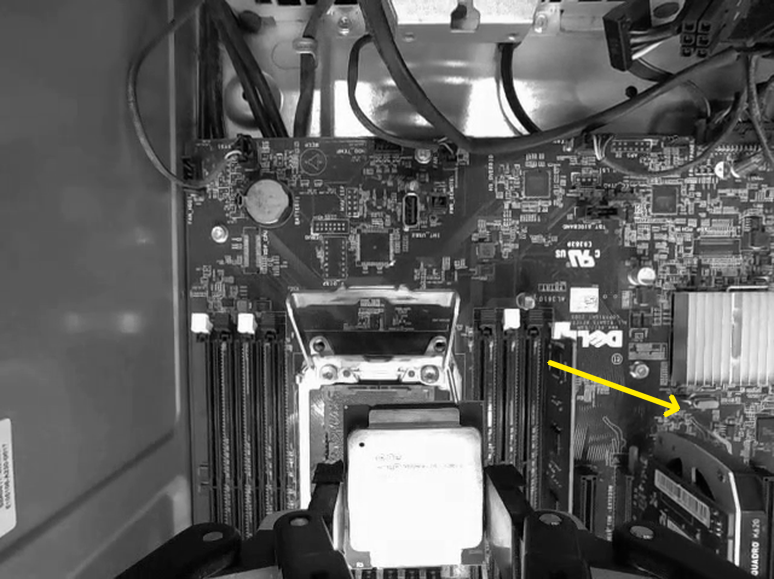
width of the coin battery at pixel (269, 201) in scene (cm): 2.4
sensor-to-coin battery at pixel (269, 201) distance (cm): 21.6
